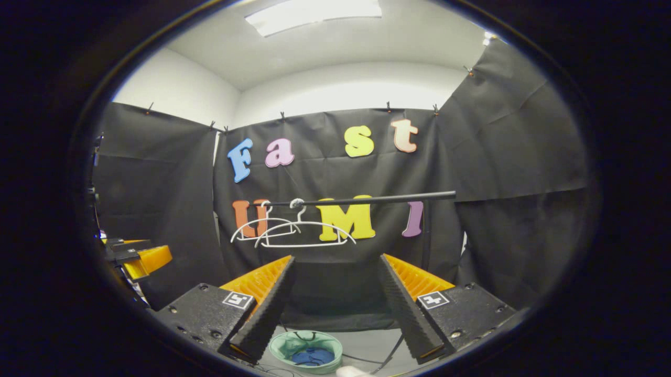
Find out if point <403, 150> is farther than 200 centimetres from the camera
No

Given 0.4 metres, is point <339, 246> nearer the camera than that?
No

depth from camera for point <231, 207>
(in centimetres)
109.6 centimetres

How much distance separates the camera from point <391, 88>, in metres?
1.418 metres

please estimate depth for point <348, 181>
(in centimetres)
105.8 centimetres

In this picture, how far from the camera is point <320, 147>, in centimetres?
110.3 centimetres

